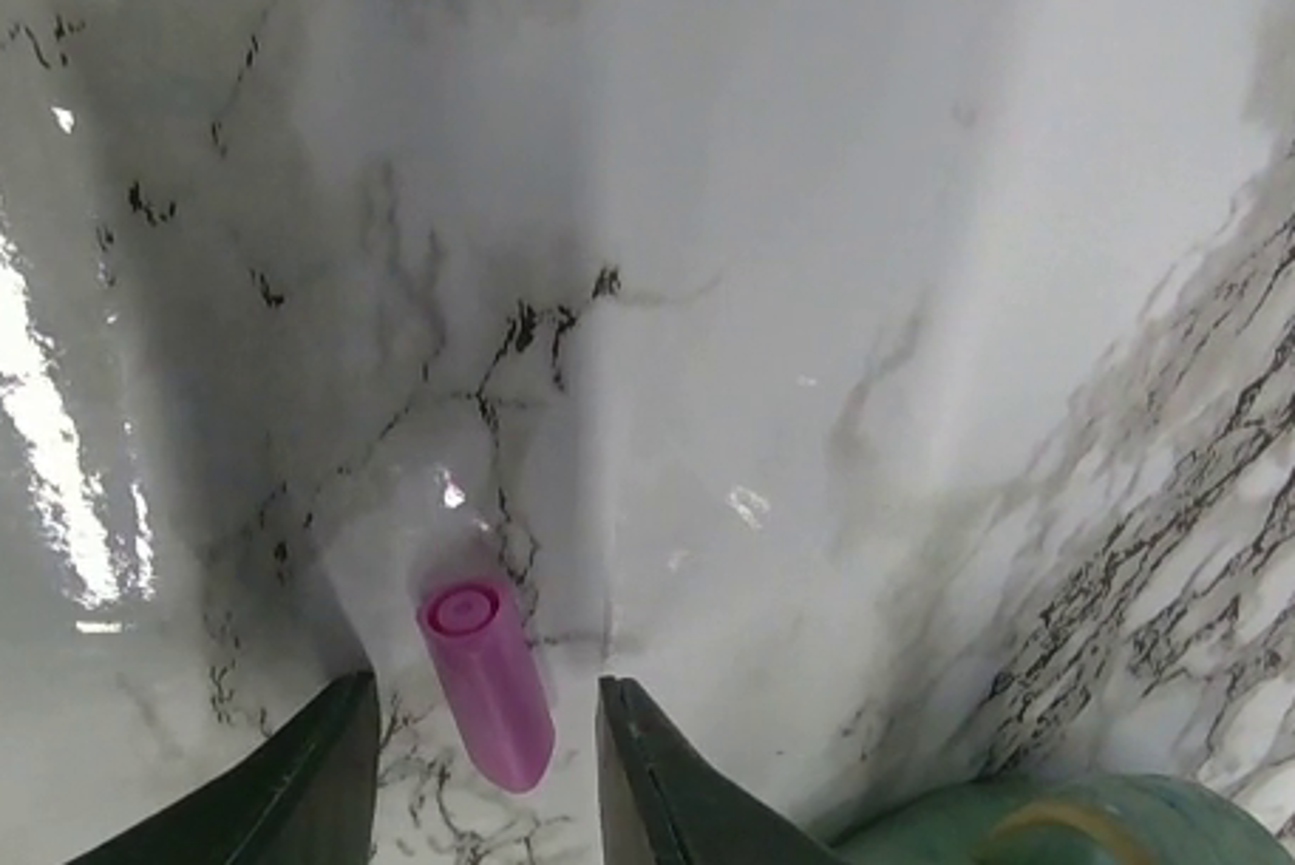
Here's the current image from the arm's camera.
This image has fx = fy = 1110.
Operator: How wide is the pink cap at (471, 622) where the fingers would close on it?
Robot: 12 millimeters
